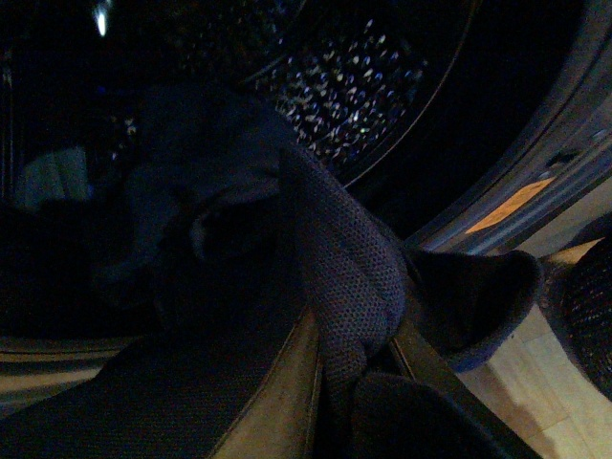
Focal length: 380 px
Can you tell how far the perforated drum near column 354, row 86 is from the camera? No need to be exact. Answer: 51 cm.
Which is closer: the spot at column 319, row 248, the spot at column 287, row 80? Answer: The spot at column 319, row 248.
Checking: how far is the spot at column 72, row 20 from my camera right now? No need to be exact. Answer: 46 cm.
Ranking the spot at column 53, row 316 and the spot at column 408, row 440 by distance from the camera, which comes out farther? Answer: The spot at column 53, row 316.
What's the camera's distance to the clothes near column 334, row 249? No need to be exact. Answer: 8 cm.
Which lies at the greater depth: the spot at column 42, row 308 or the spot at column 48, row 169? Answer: The spot at column 48, row 169.
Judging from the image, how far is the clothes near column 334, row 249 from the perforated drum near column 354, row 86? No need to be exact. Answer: 48 cm.
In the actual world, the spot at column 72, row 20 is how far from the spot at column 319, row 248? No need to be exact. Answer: 55 cm.
